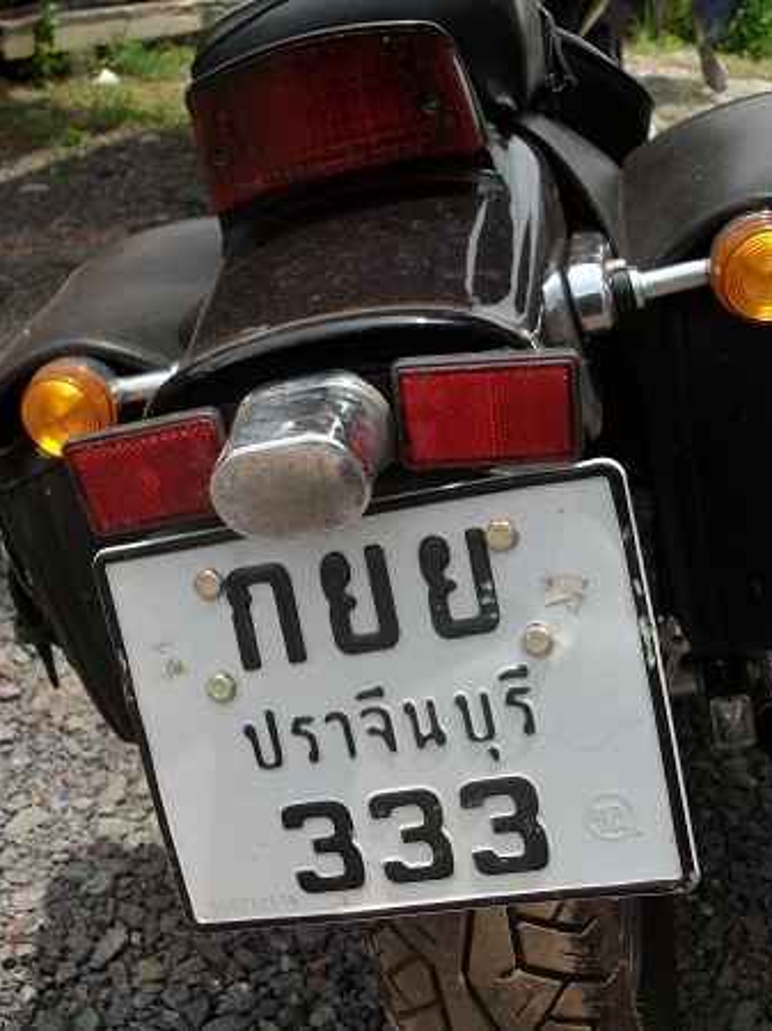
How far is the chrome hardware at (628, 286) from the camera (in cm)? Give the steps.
Edges: (564, 281), (710, 281)
Real span ≈ 6.8 cm
Apparent span = 710 − 564 = 146 px
Focal length ≈ 1270 px
Depth = focal length × real span / apparent span = 1270 × 6.8 / 146 = 59.2 cm
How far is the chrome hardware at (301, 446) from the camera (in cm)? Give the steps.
Edges: (217, 459), (391, 459)
Real span ≈ 6.4 cm
Apparent span = 391 − 217 = 174 px
Depth = focal length × real span / apparent span = 1270 × 6.4 / 174 = 46.7 cm
